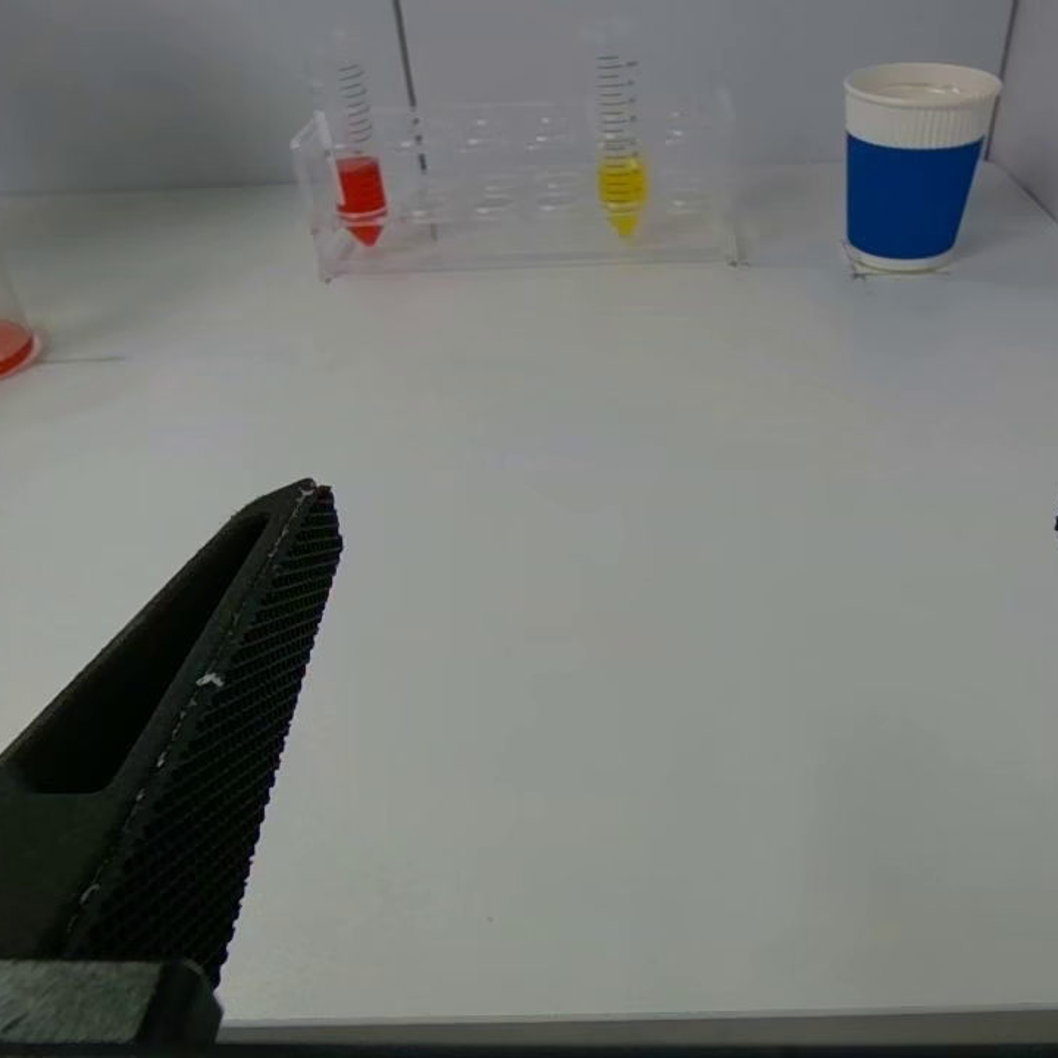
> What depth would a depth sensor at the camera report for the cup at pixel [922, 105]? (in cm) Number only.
45.5
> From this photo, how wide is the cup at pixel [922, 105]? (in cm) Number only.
6.3
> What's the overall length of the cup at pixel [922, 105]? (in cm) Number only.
11.1
